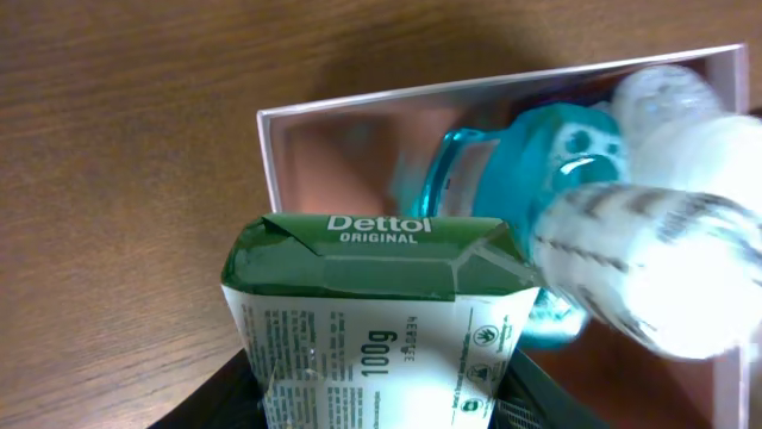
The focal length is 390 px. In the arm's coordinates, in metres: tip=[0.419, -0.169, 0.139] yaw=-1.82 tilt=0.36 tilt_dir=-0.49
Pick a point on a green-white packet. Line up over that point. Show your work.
Green-white packet: at (379, 303)
Spot straight below the gripper: (379, 352)
Error right in the image ≈ -0.003 m
Error up in the image ≈ 0.023 m
Image right, in the arm's axes = (cos(yaw), sin(yaw)) = (cos(-1.82), sin(-1.82)) = (-0.247, -0.969)
Image up, in the arm's axes = (-sin(yaw), cos(yaw)) = (0.969, -0.247)
Move = error right * image right + error up * image up = -0.003 * (-0.247, -0.969) + 0.023 * (0.969, -0.247) = (0.023, -0.003) m
New position = tip + move = (0.419, -0.169) + (0.023, -0.003) = (0.442, -0.172) m
Length of the move = sqrt(0.023^2 + (-0.003)^2) = 0.023 m
Lined up already (within 0.02 m)? 0.023 >= 0.02, so no
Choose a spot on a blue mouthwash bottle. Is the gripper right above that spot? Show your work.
Blue mouthwash bottle: at (501, 172)
Spot straight below the gripper: (379, 352)
Error right in the image ≈ 0.040 m
Error up in the image ≈ 0.044 m
Image right, in the arm's axes = (cos(yaw), sin(yaw)) = (cos(-1.82), sin(-1.82)) = (-0.247, -0.969)
Image up, in the arm's axes = (-sin(yaw), cos(yaw)) = (0.969, -0.247)
Move = error right * image right + error up * image up = 0.040 * (-0.247, -0.969) + 0.044 * (0.969, -0.247) = (0.033, -0.050) m
New position = tip + move = (0.419, -0.169) + (0.033, -0.050) = (0.452, -0.219) m
Length of the move = sqrt(0.033^2 + (-0.050)^2) = 0.060 m
Lined up (within 0.02 m)? 0.060 >= 0.02, so no
